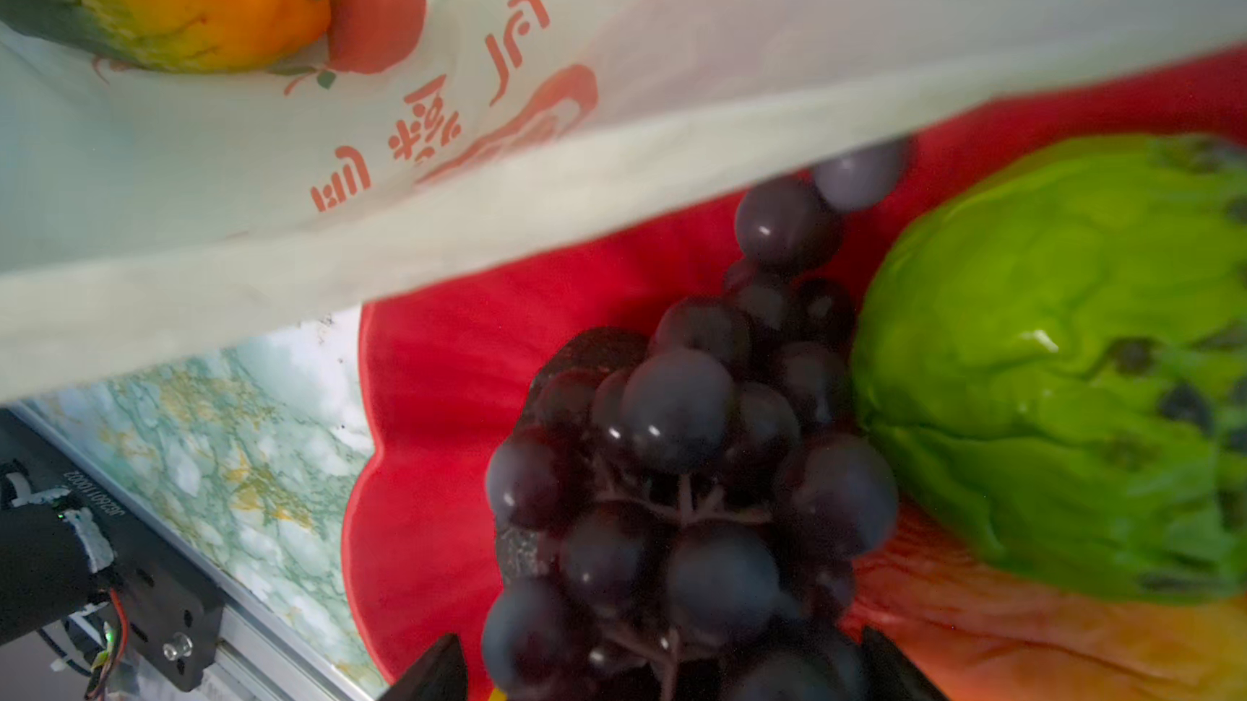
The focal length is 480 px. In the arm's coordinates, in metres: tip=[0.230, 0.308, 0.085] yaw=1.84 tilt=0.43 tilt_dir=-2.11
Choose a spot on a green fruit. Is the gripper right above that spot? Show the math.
Green fruit: pixel (1083, 359)
Where the gripper would land: (651, 657)
Gap right in the image ≈ 0.062 m
Gap up in the image ≈ 0.056 m
Image right, in the arm's axes = (cos(yaw), sin(yaw)) = (cos(1.84), sin(1.84)) = (-0.266, 0.964)
Image up, in the arm's axes = (-sin(yaw), cos(yaw)) = (-0.964, -0.266)
Move = gap right × image right + gap up × image up = 0.062 × (-0.266, 0.964) + 0.056 × (-0.964, -0.266) = (-0.070, 0.045) m
Goal = tip + move = (0.230, 0.308) + (-0.070, 0.045) = (0.160, 0.353) m
Distance to move = √((-0.070)² + 0.045²) = 0.083 m
Lined up (within 0.02 m)? 0.083 ≥ 0.02, so no
